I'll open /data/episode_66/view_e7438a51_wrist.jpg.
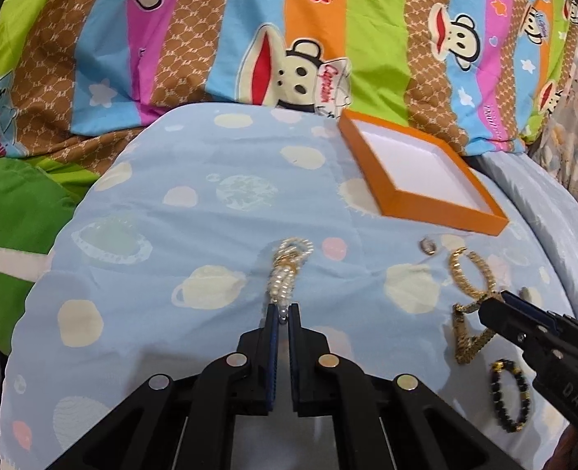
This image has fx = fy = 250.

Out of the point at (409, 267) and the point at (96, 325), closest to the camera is the point at (96, 325).
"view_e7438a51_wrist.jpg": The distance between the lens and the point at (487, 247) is 0.235 metres.
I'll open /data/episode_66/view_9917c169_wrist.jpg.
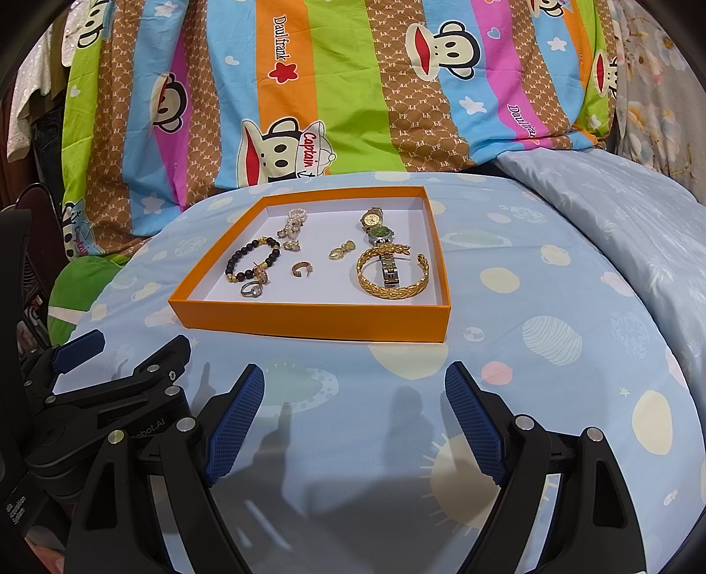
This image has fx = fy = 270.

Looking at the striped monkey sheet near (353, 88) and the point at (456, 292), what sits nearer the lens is the point at (456, 292).
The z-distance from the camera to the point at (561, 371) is 0.132 metres.
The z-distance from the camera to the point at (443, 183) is 0.385 metres.
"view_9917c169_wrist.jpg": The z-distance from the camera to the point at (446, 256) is 0.235 metres.
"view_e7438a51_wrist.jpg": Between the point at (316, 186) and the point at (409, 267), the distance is 0.111 metres.
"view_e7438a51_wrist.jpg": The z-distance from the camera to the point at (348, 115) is 0.346 metres.
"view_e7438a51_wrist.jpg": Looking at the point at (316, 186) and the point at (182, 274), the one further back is the point at (316, 186).
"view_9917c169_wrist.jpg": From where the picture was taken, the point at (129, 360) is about 0.178 metres away.
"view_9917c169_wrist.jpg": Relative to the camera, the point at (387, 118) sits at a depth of 0.479 metres.
